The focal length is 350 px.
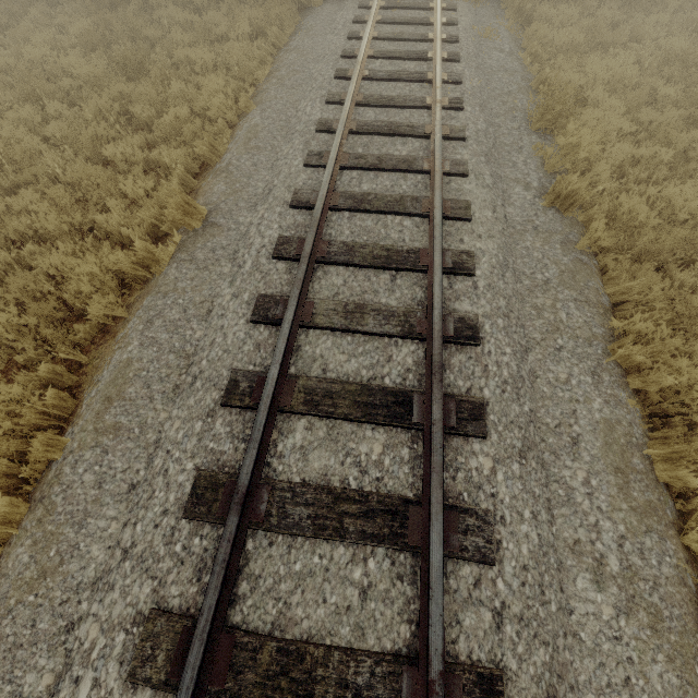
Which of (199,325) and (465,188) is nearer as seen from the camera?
(199,325)

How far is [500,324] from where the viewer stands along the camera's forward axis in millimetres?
3859

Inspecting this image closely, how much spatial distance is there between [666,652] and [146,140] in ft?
33.7

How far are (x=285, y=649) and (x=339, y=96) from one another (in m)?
7.86

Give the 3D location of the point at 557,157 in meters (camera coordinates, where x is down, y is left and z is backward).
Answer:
(-2.94, -3.20, -5.36)

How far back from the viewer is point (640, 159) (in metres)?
5.85

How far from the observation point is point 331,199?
489 cm

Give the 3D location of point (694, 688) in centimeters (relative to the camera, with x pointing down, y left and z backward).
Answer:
(237, -241, -244)

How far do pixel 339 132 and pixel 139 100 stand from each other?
191 inches

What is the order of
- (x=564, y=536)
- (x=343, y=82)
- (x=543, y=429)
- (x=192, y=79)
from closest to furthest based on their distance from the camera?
(x=564, y=536), (x=543, y=429), (x=343, y=82), (x=192, y=79)

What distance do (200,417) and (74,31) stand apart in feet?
39.1

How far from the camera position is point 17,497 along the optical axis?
10.9ft

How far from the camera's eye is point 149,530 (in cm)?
286

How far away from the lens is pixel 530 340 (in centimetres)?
390

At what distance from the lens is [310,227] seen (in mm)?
4348

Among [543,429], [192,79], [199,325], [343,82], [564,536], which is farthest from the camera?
[192,79]

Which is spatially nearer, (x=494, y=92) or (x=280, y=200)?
(x=280, y=200)

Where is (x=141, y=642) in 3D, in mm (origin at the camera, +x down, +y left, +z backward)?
(2045, 1445, -2428)

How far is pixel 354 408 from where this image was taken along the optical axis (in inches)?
130

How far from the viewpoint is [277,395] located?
335 centimetres

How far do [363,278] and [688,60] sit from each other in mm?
9296

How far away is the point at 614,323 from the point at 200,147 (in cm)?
669

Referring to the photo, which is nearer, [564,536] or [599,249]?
[564,536]
